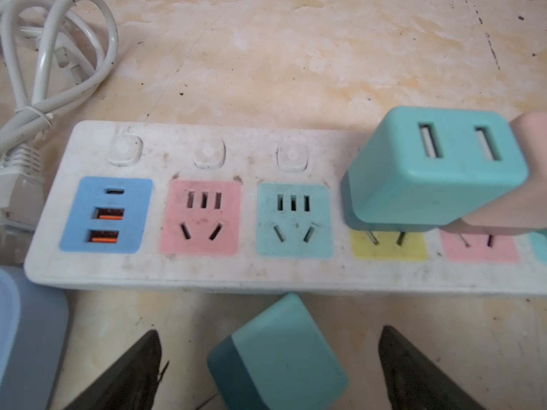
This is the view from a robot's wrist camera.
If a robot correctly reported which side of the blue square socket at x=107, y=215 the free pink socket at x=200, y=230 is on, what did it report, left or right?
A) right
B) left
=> A
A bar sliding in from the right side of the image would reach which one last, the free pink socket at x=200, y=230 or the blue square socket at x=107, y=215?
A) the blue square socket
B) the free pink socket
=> A
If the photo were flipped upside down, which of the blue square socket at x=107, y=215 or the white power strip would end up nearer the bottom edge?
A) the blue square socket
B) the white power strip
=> B
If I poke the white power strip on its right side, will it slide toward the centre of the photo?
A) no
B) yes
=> A
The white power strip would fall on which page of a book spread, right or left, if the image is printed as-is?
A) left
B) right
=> A
